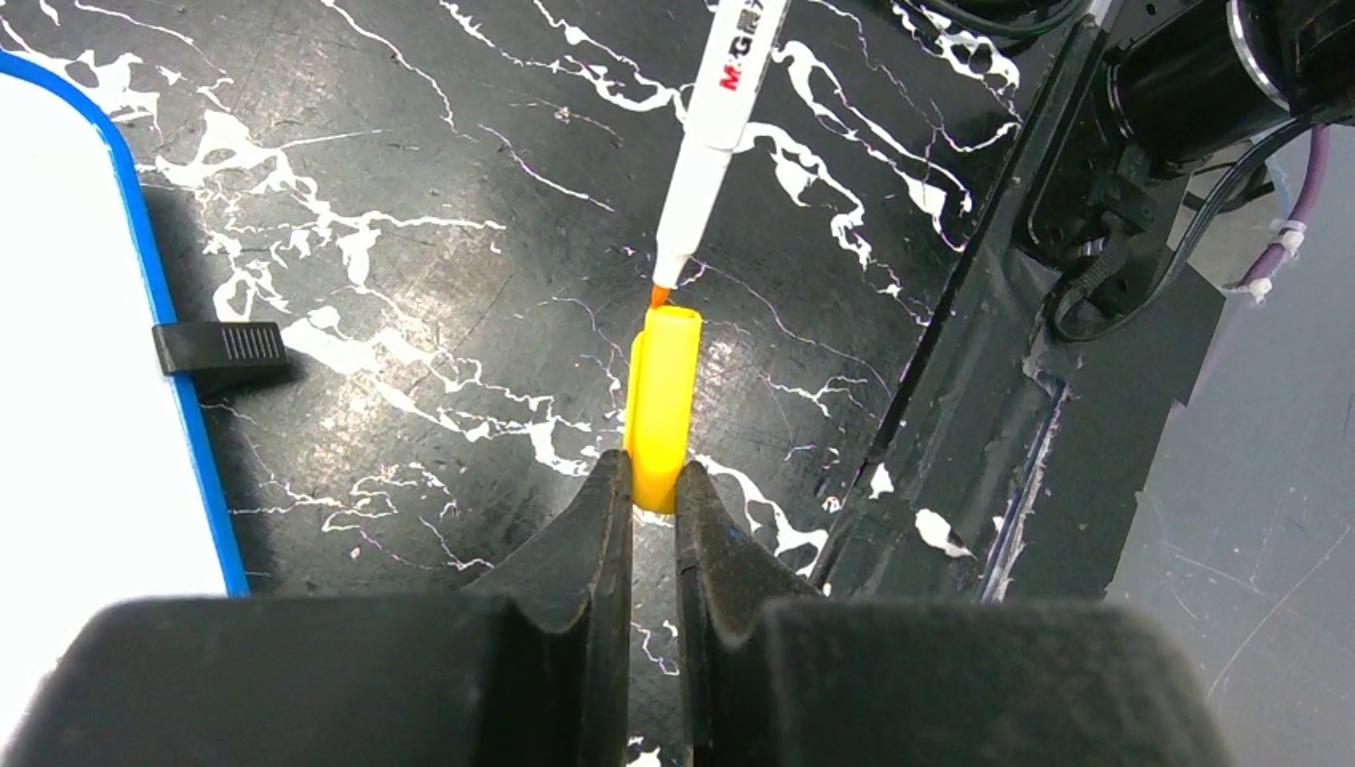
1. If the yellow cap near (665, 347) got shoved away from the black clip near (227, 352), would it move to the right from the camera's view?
Yes.
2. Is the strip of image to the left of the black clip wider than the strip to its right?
No.
